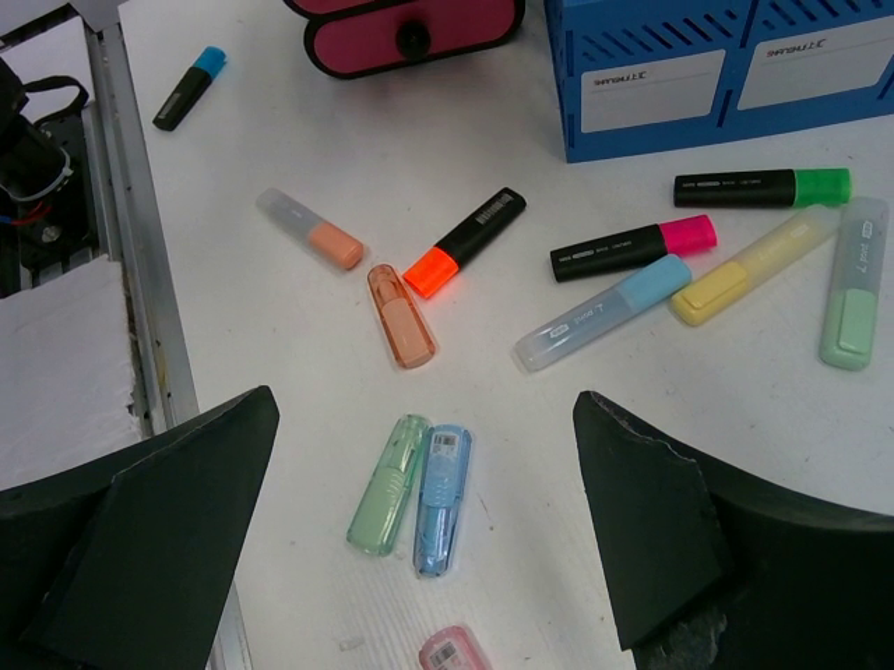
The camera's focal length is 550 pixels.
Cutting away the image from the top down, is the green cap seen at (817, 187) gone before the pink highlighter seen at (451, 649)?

yes

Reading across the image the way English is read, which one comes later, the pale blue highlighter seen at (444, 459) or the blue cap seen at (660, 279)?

the blue cap

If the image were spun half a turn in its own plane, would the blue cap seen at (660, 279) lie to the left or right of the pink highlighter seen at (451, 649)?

left

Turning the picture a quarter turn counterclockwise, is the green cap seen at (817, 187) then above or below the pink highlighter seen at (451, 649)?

above

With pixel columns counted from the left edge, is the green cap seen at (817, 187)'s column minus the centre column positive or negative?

positive

